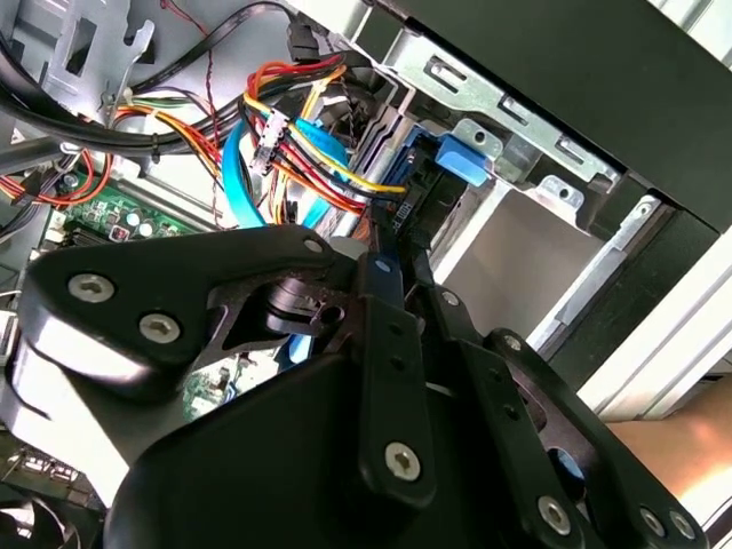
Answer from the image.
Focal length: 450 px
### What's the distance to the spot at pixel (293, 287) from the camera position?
10.7 cm

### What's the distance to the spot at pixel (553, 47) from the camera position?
12.4 cm

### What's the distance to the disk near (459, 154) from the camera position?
14.5 cm

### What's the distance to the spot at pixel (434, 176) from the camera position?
15.8 cm

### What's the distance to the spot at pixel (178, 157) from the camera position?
29.7 cm

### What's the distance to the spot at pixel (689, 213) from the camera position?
14.6 cm

